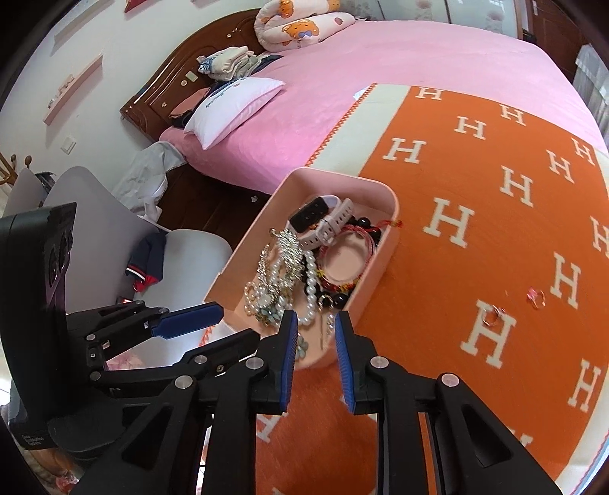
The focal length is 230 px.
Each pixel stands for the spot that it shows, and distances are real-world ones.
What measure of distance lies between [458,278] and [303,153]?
0.52 metres

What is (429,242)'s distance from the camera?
201 mm

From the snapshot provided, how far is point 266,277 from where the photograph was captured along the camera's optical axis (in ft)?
0.77

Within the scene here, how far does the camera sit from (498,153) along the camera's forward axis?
7.95 inches

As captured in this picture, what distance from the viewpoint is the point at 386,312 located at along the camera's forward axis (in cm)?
19.2

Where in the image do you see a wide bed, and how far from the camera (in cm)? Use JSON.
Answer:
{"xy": [400, 76], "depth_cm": 53.8}

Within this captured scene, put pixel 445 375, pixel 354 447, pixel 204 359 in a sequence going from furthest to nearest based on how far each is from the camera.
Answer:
pixel 354 447 > pixel 204 359 > pixel 445 375

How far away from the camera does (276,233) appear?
0.834 feet

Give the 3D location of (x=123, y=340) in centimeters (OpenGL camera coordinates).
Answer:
(-12.7, -5.2, -11.0)

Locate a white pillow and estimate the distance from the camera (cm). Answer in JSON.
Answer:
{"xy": [232, 107], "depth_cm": 66.3}

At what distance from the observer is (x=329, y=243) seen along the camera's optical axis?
209 mm

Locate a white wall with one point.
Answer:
[76,57]

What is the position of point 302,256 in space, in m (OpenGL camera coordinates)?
(-0.011, 0.005, -0.201)

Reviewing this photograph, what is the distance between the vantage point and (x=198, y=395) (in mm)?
63

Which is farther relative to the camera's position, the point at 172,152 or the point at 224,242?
the point at 172,152

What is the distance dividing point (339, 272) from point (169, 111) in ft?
5.03

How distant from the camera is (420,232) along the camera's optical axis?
0.680 ft

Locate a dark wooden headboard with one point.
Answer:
(179, 76)

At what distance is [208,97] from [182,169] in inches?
17.32

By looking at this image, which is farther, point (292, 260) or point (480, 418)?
point (292, 260)

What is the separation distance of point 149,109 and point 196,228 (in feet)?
2.79
